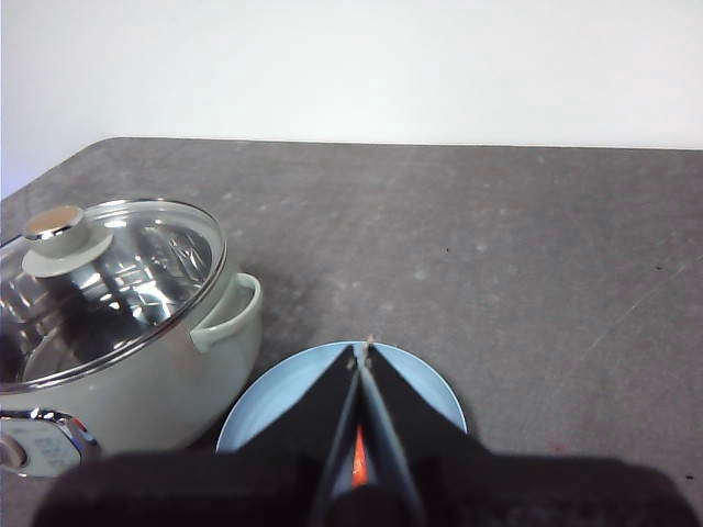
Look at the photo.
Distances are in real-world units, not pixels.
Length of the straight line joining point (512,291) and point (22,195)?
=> 82.4 cm
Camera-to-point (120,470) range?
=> 5.4 cm
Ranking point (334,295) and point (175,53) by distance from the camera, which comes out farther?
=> point (175,53)
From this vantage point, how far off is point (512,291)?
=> 52.4 cm
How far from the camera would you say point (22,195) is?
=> 85.3 cm
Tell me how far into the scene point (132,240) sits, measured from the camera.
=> 49.5 cm
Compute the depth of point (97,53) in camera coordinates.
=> 90.7 cm
